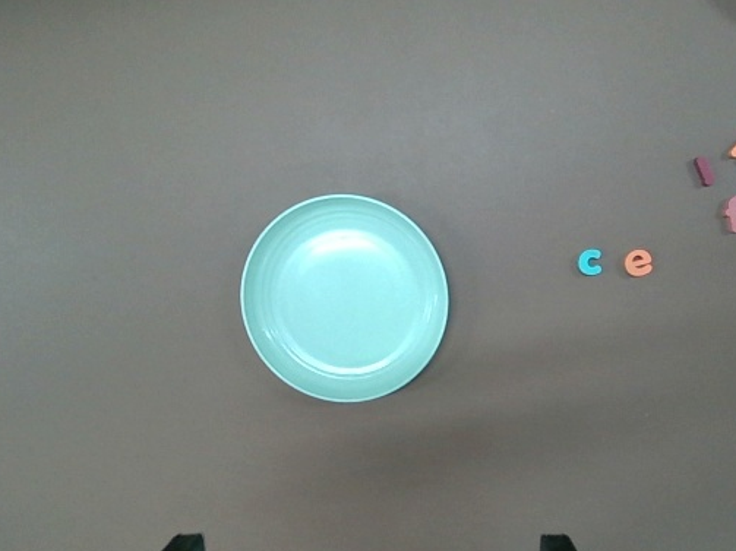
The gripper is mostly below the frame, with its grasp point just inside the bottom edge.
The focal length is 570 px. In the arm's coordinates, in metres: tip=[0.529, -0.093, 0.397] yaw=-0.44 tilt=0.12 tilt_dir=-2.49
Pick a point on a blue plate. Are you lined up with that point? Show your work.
Blue plate: at (344, 285)
Where the gripper would land: (421, 318)
Gap right in the image ≈ -0.075 m
Gap up in the image ≈ 0.032 m
Image right, in the arm's axes = (cos(yaw), sin(yaw)) = (cos(-0.44), sin(-0.44)) = (0.905, -0.426)
Image up, in the arm's axes = (-sin(yaw), cos(yaw)) = (0.426, 0.905)
Move = gap right · image right + gap up · image up = -0.075 · (0.905, -0.426) + 0.032 · (0.426, 0.905) = (-0.054, 0.061) m
Goal = tip + move = (0.529, -0.093) + (-0.054, 0.061) = (0.475, -0.032) m
Length of the move = √((-0.054)² + 0.061²) = 0.081 m
Lined up (within 0.02 m)? 0.081 ≥ 0.02, so no
